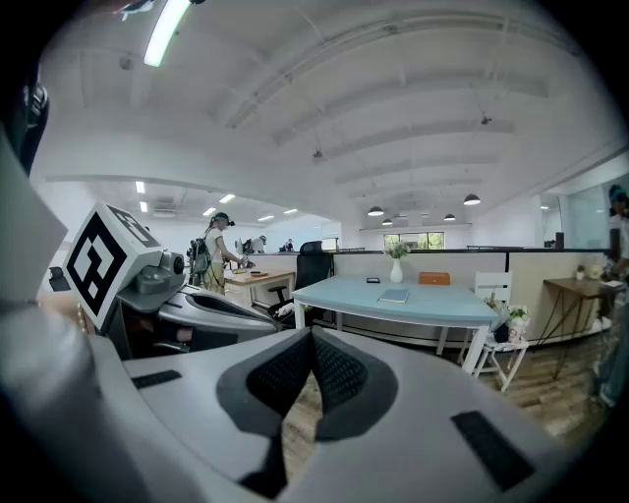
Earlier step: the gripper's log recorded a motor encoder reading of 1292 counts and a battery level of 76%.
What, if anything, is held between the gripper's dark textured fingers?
Nothing
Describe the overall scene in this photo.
A wide fisheye view shows a bright, open indoor workspace with a white ceiling and hanging lamps. A light blue table with a vase of flowers and a few small items stands beyond the gripper, with chairs nearby. Several people are around the room, including one with a backpack standing at another table.
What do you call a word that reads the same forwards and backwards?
A palindrome
What is the direct line distance between point (287, 160) and point (417, 213) (metres)?
5.73
How far is the small blue book at (395, 295) from where the picture was taken (metres)?
0.81
Distance, point (294, 203) to the small blue book at (395, 295) (metres)?
3.24
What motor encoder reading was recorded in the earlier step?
1292 counts
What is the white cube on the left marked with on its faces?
Black-and-white square marker patterns
